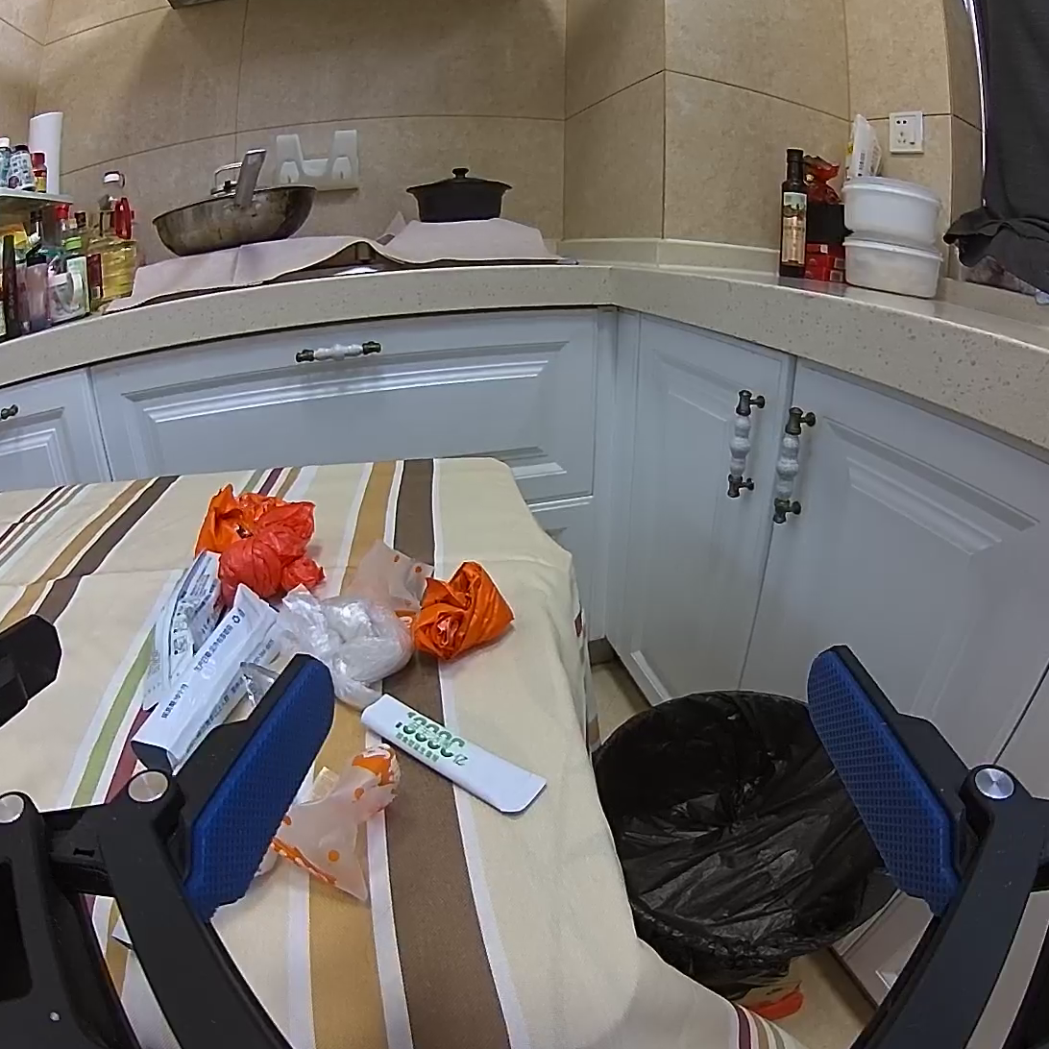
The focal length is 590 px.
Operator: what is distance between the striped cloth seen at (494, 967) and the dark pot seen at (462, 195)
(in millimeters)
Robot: 1079 mm.
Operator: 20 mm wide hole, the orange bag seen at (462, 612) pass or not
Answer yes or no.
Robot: No.
